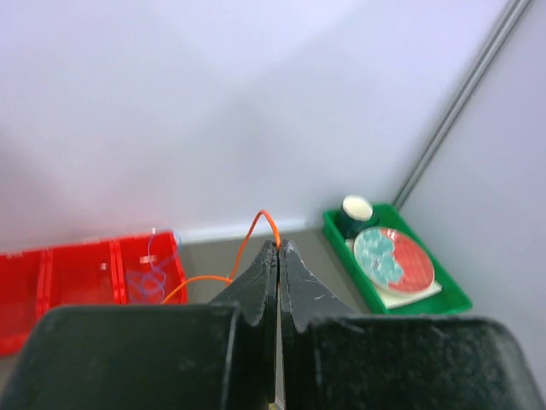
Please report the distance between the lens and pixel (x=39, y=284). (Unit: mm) 595
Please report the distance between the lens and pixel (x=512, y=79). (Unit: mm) 722
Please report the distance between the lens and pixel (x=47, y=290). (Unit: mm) 589
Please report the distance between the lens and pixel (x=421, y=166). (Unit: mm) 955
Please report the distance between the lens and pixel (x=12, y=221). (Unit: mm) 668
